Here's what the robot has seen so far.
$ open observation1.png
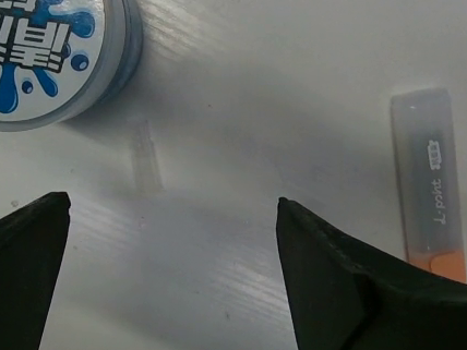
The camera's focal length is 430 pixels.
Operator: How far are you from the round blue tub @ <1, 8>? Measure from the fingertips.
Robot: Approximately 3.2 inches
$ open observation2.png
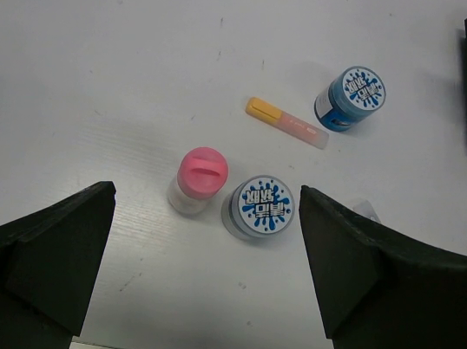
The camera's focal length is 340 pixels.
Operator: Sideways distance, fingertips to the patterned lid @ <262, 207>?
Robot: 2.0 inches to the right
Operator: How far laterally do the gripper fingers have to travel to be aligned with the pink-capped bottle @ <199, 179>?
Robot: 0.4 inches to the left
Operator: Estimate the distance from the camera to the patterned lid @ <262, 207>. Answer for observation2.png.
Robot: Approximately 13.7 inches
